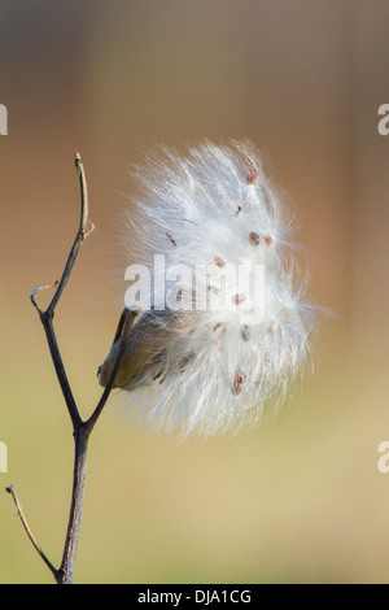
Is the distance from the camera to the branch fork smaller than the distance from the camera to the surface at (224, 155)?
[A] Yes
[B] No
A
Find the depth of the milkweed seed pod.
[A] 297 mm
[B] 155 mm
A
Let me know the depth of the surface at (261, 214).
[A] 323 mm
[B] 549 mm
A
